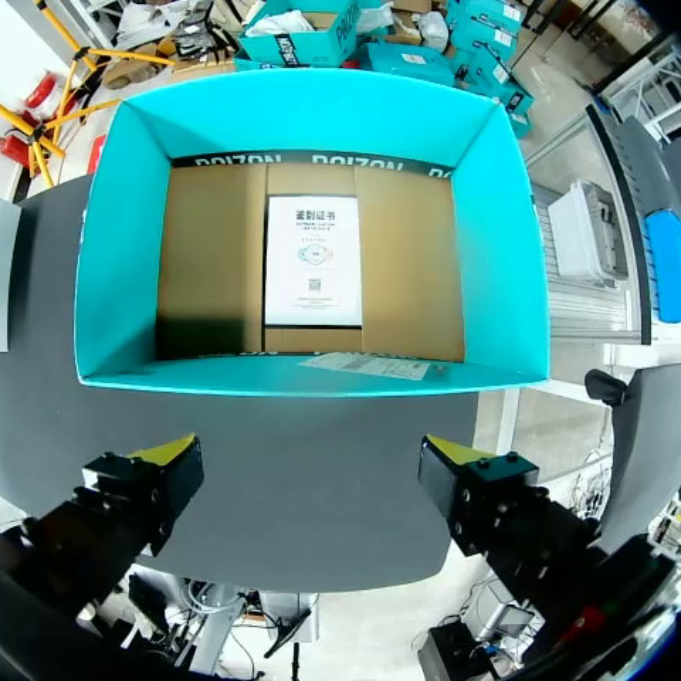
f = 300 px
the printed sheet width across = 112 mm
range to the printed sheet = 348 mm
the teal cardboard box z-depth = 268 mm
